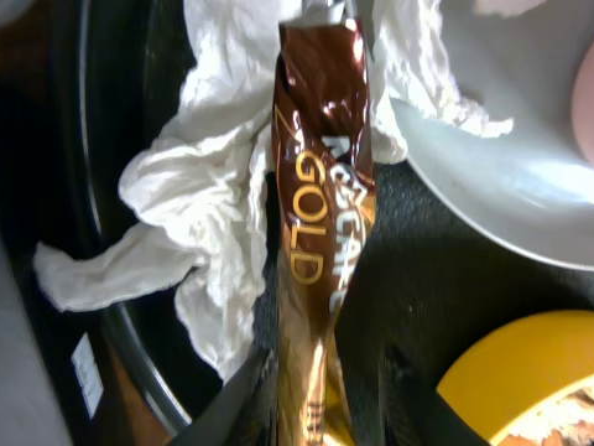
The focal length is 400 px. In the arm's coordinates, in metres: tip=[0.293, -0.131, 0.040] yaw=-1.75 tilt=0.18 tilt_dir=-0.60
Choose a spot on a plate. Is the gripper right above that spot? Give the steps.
Plate: pixel (519, 183)
Spot straight below the gripper: (318, 280)
Gap right in the picture: about 0.066 m
Gap up in the picture: about 0.035 m
Picture right, in the arm's axes = (cos(yaw), sin(yaw)) = (cos(-1.75), sin(-1.75)) = (-0.178, -0.984)
Picture up, in the arm's axes = (-sin(yaw), cos(yaw)) = (0.984, -0.178)
Move = gap right * picture right + gap up * picture up = 0.066 * (-0.178, -0.984) + 0.035 * (0.984, -0.178) = (0.023, -0.071) m
New position = tip + move = (0.293, -0.131) + (0.023, -0.071) = (0.316, -0.202) m
Length of the move = sqrt(0.023^2 + (-0.071)^2) = 0.075 m
Lined up (within 0.02 m)? 0.075 >= 0.02, so no
